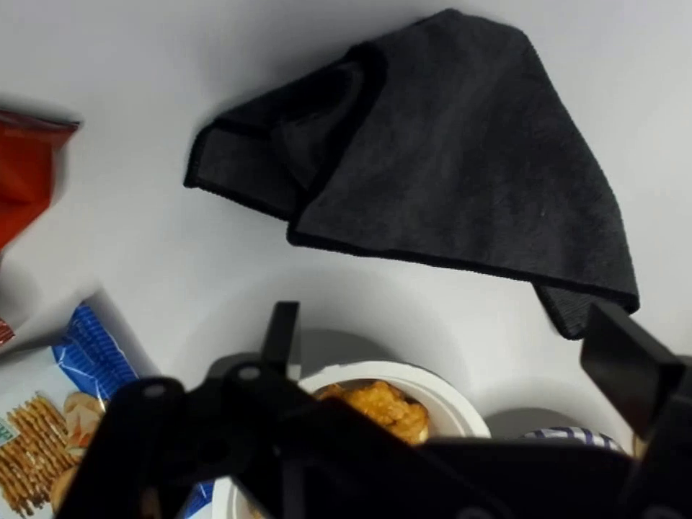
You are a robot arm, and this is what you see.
Of the spot at (334, 264) and the spot at (89, 371), the one nearer the lens is the spot at (89, 371).
From the lens, the spot at (14, 419) is about 26.5 centimetres away.
Between the spot at (44, 350) and the spot at (531, 73), the one that comes first in depth is the spot at (44, 350).
The picture puts the spot at (98, 116) at a depth of 27.9 centimetres.
The z-distance from the camera to the spot at (62, 296) is 28.7 centimetres.
